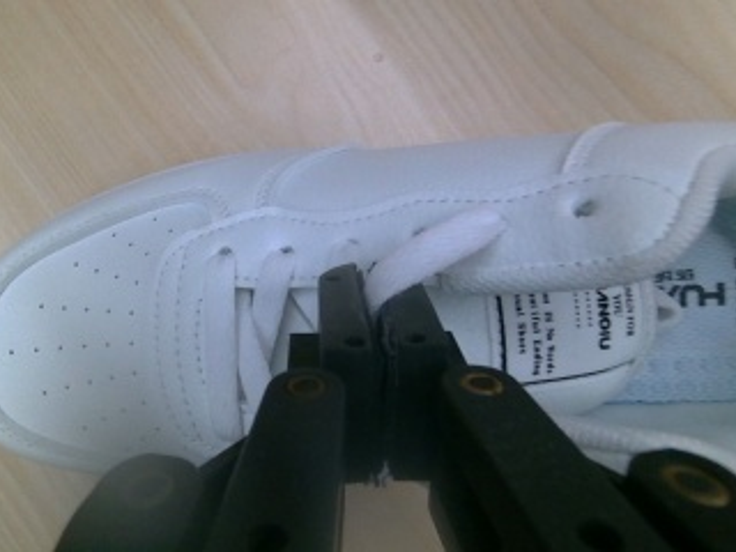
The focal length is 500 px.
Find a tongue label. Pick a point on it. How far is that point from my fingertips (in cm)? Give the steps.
Where the fingertips would meet: pixel (360, 304), depth ≈ 11.2 cm
Tongue label: pixel (573, 334), depth ≈ 11.7 cm
Forward = object depth - fingertip depth = 11.7 - 11.2 = 0.5 cm
Right of the fingertips ≈ 5.1 cm
Down from the fingertips ≈ 0.7 cm
Straight-line distance = √(forward² + right² + down²) = √(0.5² + 5.1² + 0.7²) = 5.2 cm
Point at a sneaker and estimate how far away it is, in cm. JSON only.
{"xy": [185, 293], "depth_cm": 11.7}
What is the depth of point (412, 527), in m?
0.191
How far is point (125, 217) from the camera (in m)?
0.127
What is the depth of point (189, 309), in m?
0.116
